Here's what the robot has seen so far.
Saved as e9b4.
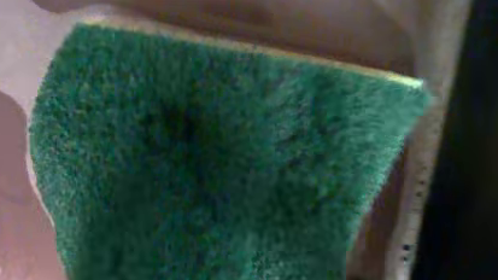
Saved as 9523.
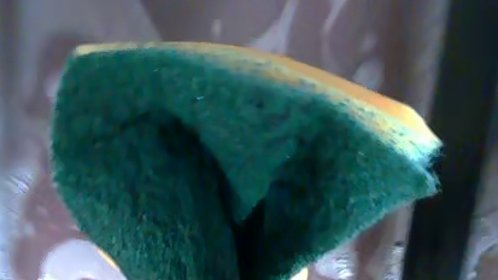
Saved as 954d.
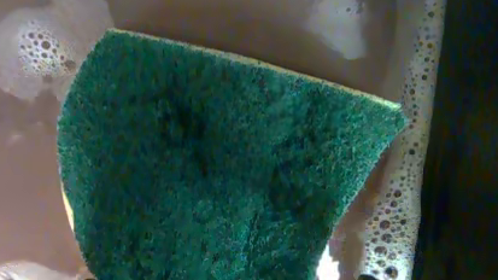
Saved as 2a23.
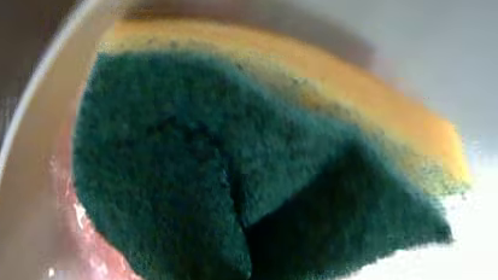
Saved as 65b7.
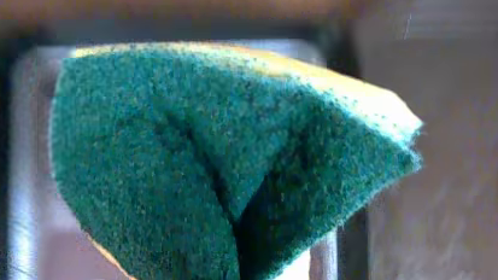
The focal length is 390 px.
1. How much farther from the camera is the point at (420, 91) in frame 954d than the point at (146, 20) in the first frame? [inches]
0.9
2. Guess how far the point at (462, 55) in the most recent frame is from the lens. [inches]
9.3
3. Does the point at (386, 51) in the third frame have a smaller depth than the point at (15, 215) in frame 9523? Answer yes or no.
yes
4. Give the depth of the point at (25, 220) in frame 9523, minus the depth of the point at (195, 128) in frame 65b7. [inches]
2.9
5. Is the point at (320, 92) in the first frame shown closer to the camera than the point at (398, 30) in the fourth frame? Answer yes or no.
yes
